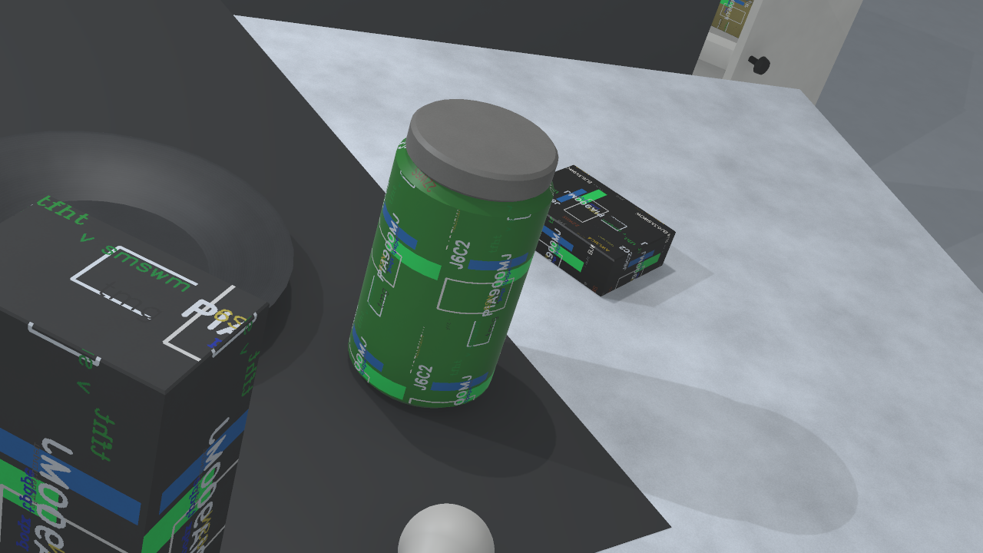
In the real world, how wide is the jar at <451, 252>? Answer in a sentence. My estimate is 77 mm.
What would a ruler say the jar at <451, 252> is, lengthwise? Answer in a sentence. My estimate is 157 mm.
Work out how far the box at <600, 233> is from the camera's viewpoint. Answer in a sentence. The depth is 780 mm.
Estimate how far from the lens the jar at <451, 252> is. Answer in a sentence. The camera is 584 mm from the jar at <451, 252>.
